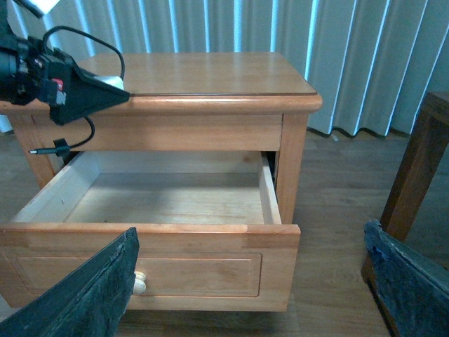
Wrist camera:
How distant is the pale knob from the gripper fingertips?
264 millimetres
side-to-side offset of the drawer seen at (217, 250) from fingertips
17 millimetres to the left
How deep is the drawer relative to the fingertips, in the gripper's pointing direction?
147 millimetres
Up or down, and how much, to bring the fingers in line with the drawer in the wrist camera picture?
160 millimetres down
